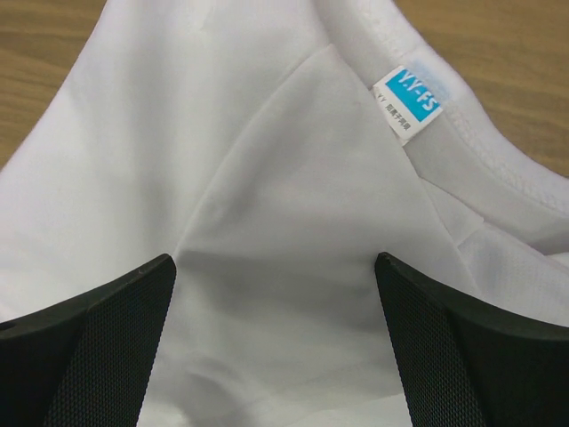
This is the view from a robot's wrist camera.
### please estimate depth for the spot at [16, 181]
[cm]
16.3cm

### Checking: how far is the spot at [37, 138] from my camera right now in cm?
15.9cm

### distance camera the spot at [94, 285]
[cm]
16.4cm

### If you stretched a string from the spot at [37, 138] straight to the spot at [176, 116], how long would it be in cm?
6.9cm

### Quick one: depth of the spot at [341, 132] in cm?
13.6cm

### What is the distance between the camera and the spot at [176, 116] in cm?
14.9cm

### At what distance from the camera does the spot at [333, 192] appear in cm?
13.9cm

